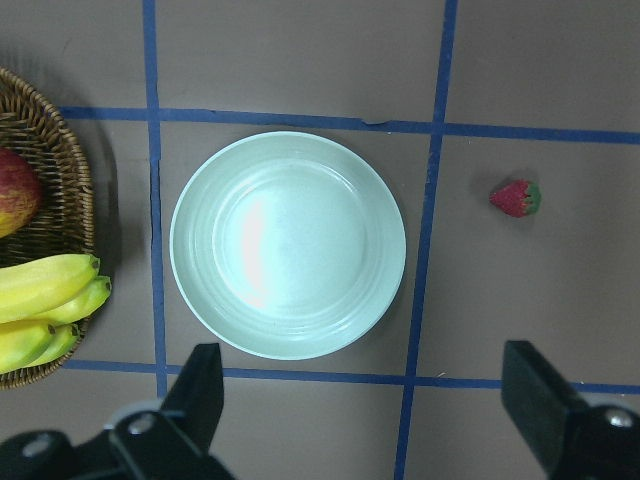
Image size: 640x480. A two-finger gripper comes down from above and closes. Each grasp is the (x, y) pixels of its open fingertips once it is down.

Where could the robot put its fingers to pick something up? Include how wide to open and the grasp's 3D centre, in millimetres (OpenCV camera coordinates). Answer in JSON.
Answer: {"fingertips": [[500, 224], [529, 167]], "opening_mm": 52, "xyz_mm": [160, -36, 400]}

